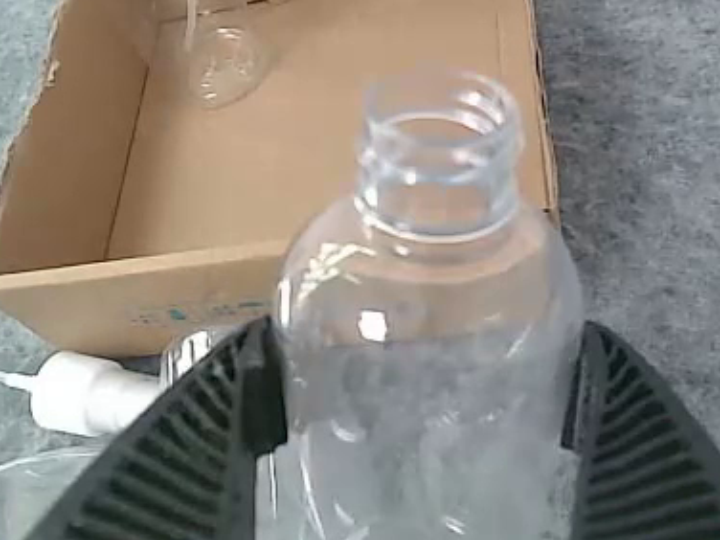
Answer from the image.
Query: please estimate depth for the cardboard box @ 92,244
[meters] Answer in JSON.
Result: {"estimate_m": 0.387}
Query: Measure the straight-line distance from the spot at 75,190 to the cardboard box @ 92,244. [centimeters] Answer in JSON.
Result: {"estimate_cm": 2.4}
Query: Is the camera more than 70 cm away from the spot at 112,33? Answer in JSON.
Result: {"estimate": false}
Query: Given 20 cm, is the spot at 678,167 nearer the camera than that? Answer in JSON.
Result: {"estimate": false}
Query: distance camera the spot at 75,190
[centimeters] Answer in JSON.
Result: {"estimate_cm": 38.5}
